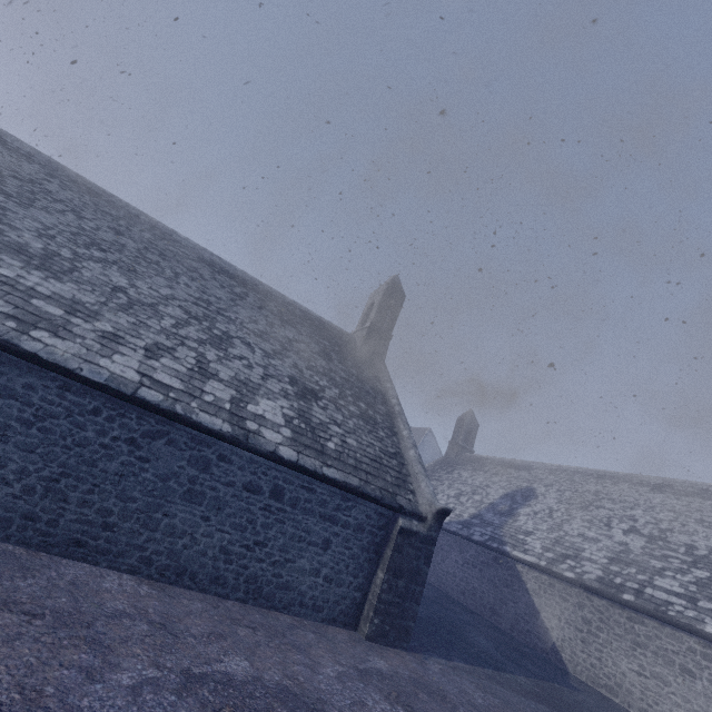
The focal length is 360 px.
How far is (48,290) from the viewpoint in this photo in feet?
24.7

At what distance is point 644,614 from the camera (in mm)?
11547

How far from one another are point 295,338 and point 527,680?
1208cm

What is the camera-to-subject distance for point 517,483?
73.5 feet

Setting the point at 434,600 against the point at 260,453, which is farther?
the point at 434,600

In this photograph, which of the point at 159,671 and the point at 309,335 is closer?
the point at 159,671

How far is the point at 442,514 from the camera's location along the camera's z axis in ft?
30.0

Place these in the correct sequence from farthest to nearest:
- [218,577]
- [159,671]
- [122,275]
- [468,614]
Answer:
[468,614]
[122,275]
[218,577]
[159,671]

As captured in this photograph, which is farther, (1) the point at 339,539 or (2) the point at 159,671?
(1) the point at 339,539

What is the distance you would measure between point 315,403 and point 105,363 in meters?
5.15

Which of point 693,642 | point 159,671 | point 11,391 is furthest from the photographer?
point 693,642

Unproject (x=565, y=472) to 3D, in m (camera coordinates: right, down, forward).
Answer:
(13.05, 7.24, 22.16)

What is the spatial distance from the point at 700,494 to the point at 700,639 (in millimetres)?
8691

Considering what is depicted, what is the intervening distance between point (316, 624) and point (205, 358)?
21.4 ft

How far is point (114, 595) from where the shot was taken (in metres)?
5.58

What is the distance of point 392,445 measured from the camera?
1103 centimetres

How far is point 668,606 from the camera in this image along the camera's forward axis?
11258 mm

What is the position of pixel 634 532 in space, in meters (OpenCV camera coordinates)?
(11.77, 7.45, 15.04)

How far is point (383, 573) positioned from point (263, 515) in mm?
3215

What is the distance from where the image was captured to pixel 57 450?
628cm

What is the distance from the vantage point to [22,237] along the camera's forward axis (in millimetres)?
8312

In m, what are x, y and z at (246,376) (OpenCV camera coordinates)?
(-2.87, 0.54, 9.32)

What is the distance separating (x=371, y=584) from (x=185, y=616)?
429 centimetres
